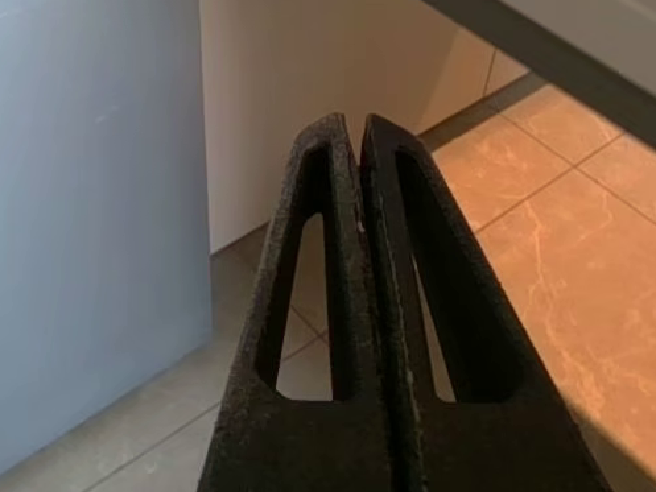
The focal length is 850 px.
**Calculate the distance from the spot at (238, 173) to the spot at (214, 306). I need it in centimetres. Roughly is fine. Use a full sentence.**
The actual distance between the spot at (238, 173) and the spot at (214, 306) is close to 22 cm.

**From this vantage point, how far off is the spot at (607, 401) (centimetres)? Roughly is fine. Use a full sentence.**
The spot at (607, 401) lies at roughly 119 cm from the camera.

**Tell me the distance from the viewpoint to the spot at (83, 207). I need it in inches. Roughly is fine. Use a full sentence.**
The camera is separated from the spot at (83, 207) by 34 in.

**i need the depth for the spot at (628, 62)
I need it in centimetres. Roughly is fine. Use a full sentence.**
The spot at (628, 62) has a depth from the camera of 41 cm.

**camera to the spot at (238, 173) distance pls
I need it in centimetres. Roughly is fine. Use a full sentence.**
The distance between the lens and the spot at (238, 173) is 111 cm.

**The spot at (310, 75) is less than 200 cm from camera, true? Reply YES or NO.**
YES

